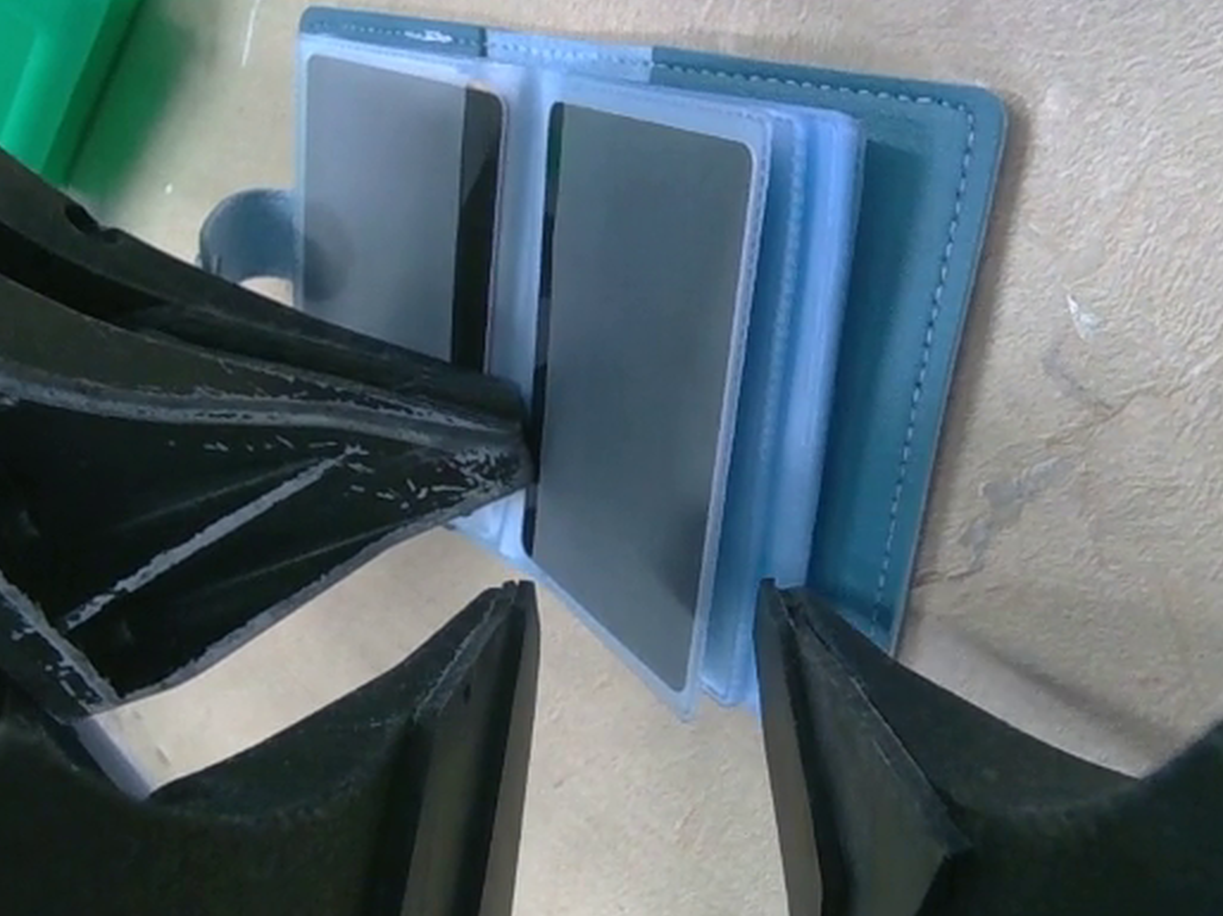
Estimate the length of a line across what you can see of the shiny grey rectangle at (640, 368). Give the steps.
Actual span ≈ 8.7 cm
Edge pixels: (623, 640), (656, 125)
Span in the image = √((656 - 623)² + (640 - 125)²) = 516 px
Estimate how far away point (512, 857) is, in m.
0.127
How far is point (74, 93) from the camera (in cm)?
28.4
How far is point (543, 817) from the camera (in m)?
0.222
